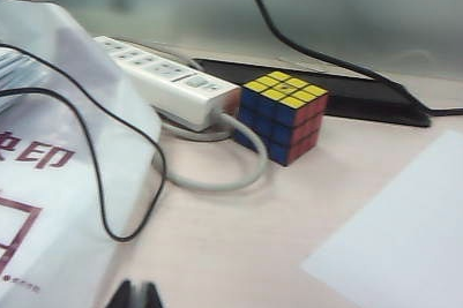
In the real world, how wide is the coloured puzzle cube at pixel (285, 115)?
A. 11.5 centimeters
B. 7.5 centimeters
B
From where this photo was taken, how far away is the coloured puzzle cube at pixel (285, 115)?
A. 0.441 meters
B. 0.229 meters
A
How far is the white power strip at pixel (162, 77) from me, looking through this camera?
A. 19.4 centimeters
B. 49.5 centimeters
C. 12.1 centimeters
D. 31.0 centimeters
B
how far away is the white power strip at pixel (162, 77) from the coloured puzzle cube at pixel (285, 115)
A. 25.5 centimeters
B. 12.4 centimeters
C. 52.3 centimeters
B
